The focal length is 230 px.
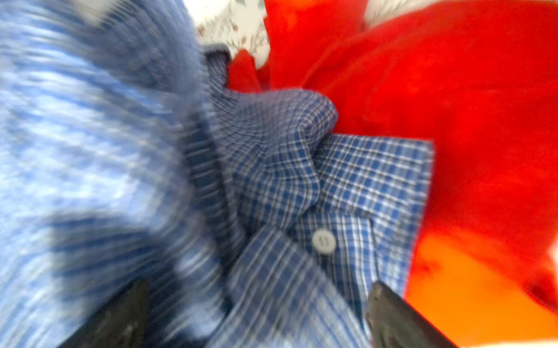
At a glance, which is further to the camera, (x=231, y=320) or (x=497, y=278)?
(x=497, y=278)

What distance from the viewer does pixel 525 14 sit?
11.7cm

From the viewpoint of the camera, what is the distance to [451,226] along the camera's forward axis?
0.120 meters

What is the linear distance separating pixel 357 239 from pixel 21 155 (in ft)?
0.459

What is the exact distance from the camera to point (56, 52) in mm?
65

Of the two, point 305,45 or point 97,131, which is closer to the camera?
point 97,131

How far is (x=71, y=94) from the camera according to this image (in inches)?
2.61

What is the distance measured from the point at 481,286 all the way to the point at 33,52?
199mm

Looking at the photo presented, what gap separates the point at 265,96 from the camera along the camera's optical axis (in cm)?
17.2

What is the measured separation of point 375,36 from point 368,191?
0.101 metres

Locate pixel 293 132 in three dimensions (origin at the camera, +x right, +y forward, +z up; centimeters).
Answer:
(0.7, 12.7, 2.2)

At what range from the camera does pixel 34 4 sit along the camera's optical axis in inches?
2.58

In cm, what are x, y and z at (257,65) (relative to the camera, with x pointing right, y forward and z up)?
(-2.5, 25.0, 11.3)

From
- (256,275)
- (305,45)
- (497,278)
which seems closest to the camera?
(256,275)

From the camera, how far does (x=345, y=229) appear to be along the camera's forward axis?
0.124 m

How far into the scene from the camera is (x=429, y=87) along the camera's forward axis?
132mm

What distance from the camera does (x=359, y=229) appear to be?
0.399ft

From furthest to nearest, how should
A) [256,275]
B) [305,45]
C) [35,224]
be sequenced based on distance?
1. [305,45]
2. [256,275]
3. [35,224]

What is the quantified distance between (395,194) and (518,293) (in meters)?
0.068

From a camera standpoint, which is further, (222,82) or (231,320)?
(222,82)

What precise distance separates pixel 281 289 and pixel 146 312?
53mm

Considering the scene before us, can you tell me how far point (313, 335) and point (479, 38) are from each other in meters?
0.157

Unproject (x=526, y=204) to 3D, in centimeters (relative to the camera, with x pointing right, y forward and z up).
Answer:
(10.5, 11.0, -1.2)
